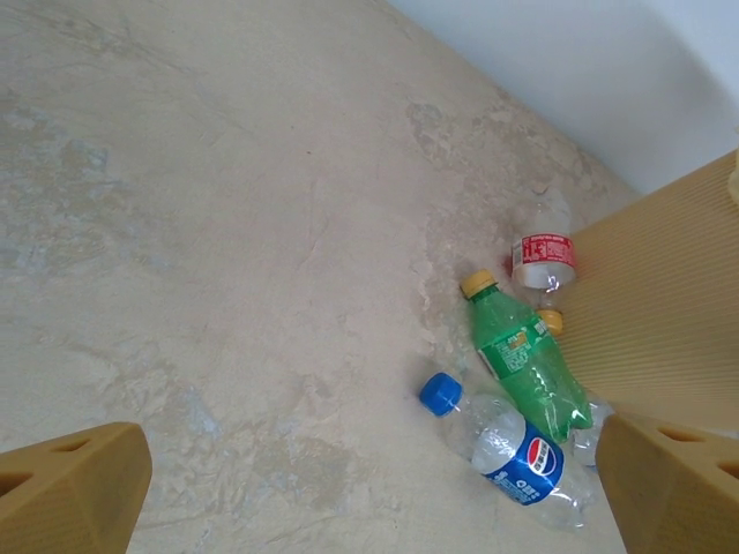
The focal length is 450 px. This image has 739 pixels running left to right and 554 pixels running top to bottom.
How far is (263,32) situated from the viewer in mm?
397

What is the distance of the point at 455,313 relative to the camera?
0.417m

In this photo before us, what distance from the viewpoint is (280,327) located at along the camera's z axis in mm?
316

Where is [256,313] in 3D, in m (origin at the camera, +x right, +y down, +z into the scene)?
(-0.074, 0.027, 0.310)

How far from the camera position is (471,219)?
47.6cm

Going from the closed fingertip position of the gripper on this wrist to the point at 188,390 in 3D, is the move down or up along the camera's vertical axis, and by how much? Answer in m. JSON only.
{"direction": "down", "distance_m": 0.036}

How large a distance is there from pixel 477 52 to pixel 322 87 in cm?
27.3

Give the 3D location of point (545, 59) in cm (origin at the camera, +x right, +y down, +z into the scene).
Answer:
(23.4, -27.8, 57.7)

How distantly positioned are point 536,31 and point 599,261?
0.305m

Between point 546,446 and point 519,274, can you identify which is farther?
point 519,274

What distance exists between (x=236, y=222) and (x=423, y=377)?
193 mm

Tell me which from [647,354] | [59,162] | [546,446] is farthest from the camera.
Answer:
[647,354]

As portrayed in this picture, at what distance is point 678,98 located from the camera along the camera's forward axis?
0.601 metres

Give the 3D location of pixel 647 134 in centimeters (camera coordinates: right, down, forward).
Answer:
(41.6, -20.6, 65.7)

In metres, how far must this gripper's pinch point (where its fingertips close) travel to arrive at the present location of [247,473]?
0.212

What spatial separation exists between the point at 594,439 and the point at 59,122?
47.9cm

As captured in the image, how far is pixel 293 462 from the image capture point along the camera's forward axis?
0.291m

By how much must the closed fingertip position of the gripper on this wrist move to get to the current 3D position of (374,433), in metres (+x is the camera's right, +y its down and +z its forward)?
(0.006, 0.083, 0.237)

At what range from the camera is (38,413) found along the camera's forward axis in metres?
0.227

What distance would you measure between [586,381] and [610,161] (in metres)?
0.431

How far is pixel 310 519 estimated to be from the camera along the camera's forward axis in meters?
0.285

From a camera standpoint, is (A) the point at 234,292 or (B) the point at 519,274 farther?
(B) the point at 519,274

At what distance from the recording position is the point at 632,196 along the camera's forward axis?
73.2 cm

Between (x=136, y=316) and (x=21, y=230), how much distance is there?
7.7 cm

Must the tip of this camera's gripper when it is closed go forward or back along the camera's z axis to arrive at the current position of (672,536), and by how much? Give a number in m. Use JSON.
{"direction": "back", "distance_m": 0.022}

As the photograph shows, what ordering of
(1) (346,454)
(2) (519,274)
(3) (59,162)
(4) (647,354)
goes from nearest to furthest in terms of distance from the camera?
(3) (59,162), (1) (346,454), (4) (647,354), (2) (519,274)

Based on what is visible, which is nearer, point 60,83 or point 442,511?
point 60,83
